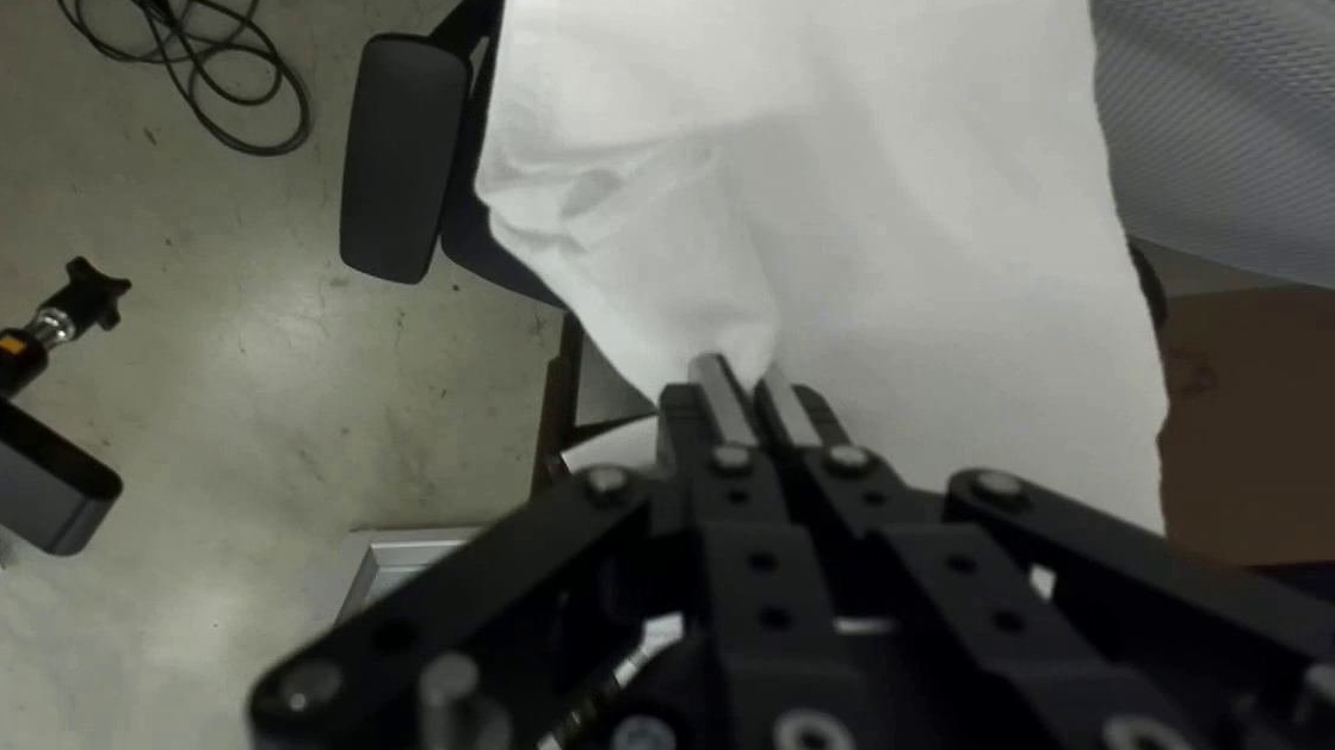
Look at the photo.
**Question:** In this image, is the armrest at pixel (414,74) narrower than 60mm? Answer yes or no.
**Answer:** no

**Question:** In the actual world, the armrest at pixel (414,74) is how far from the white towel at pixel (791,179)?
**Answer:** 615mm

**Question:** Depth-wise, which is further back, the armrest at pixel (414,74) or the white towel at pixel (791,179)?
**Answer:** the armrest

